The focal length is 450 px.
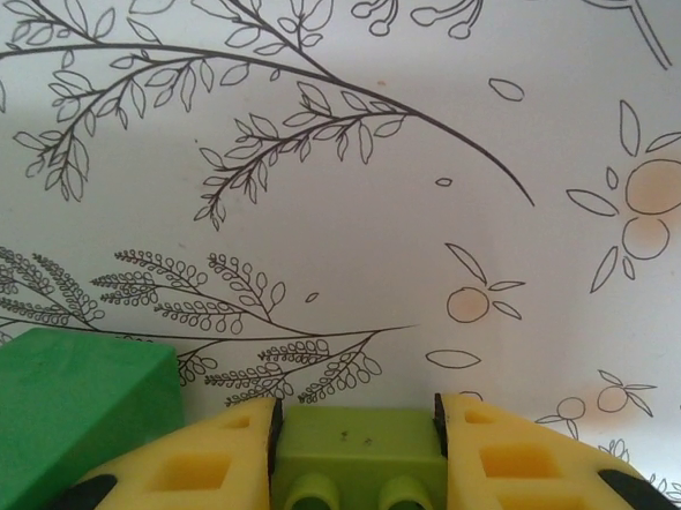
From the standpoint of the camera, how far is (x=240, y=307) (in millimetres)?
92

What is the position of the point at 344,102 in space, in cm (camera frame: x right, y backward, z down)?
(0.1, -8.1, -2.8)

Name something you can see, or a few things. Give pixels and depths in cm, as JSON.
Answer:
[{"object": "lime brick", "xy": [357, 444], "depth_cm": 8.0}, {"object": "dark green brick", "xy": [64, 417], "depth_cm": 7.0}]

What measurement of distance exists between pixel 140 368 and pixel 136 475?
0.023 m

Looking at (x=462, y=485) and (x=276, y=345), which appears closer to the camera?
(x=462, y=485)

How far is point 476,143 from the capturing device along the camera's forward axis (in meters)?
0.082

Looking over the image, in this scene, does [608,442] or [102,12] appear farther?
[608,442]

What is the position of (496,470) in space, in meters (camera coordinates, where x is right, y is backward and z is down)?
(0.025, -0.072, 0.035)

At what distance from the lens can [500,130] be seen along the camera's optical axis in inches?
3.22

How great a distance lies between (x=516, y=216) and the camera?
86 mm

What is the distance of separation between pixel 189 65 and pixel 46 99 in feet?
0.089

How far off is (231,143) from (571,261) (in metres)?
0.070

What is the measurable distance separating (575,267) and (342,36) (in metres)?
0.063

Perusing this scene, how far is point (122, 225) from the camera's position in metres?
0.088

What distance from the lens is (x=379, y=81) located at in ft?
0.262

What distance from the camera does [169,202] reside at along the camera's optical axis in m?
0.086

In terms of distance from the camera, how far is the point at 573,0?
76mm
